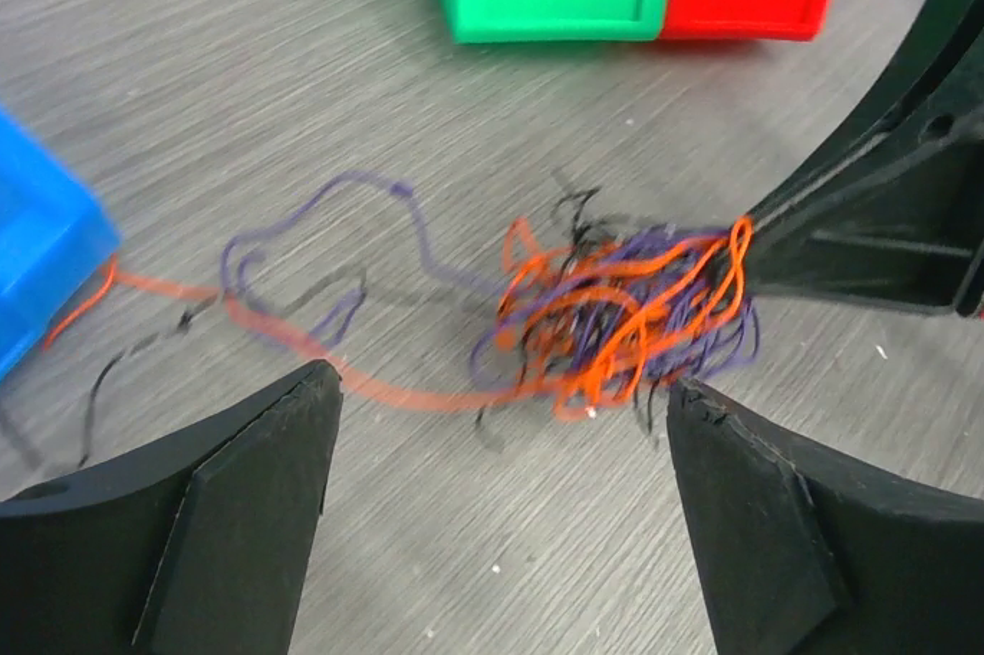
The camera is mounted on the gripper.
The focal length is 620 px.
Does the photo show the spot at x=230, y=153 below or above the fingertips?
above

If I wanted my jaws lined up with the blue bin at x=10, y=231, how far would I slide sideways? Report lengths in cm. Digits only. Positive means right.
-15.4

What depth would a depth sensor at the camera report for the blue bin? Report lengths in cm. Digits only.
19.2

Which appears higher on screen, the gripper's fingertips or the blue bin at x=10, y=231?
the blue bin at x=10, y=231

